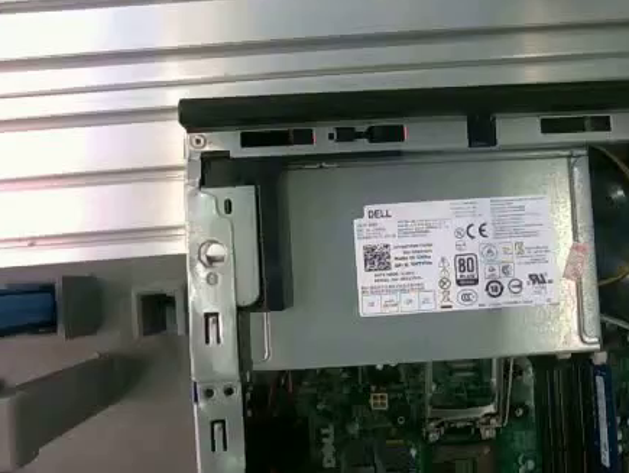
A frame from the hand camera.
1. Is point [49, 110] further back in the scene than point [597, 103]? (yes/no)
yes
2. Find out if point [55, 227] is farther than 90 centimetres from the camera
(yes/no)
no
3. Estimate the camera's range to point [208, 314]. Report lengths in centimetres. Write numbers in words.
twenty-one centimetres
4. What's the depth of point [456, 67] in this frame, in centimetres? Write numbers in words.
thirty-nine centimetres
